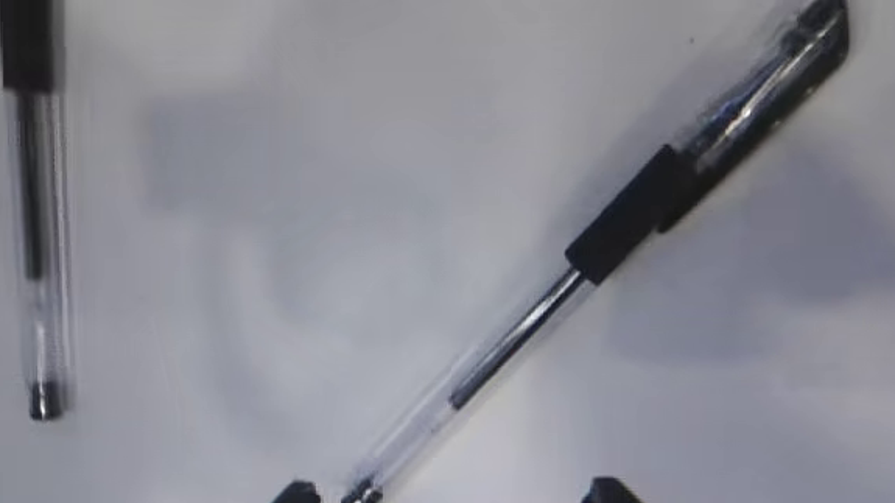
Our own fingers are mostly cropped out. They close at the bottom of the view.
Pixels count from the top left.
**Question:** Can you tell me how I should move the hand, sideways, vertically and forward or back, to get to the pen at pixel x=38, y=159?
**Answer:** 101 millimetres left, 34 millimetres up and 99 millimetres forward to reach the pen at pixel x=38, y=159.

